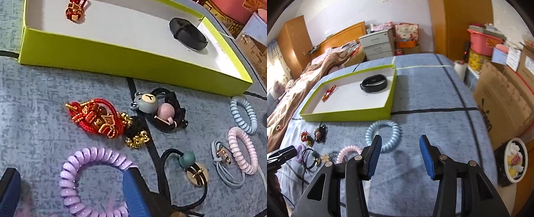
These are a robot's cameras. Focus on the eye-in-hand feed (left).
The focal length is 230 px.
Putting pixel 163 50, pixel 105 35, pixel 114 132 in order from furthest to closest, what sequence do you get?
pixel 163 50, pixel 105 35, pixel 114 132

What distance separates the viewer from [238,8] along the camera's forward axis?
1.001 meters

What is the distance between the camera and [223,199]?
17.8 centimetres

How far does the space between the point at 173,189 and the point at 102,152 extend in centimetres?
6.0

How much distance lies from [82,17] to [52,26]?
4.4cm

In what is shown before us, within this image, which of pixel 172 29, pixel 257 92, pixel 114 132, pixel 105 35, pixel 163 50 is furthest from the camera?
pixel 257 92

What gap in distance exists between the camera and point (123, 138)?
164mm

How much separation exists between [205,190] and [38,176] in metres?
0.121

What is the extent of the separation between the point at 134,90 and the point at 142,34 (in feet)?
0.328

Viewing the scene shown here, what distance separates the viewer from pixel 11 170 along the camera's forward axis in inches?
3.95

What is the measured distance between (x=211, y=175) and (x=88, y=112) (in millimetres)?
121

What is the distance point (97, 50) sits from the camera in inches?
6.54

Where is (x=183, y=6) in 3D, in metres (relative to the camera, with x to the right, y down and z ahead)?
(0.087, -0.156, 0.329)

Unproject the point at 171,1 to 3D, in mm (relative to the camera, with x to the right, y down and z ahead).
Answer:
(65, -158, 316)

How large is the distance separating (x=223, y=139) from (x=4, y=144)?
0.202 metres

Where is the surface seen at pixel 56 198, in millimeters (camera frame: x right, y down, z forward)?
(-41, 51, 115)

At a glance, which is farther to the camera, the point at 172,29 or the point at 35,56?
the point at 172,29

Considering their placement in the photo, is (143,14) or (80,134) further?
(143,14)

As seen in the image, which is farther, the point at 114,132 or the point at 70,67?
the point at 70,67

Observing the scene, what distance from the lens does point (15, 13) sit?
19.3 cm

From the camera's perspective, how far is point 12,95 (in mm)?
137

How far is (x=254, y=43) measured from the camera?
810mm

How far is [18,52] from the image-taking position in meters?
0.162
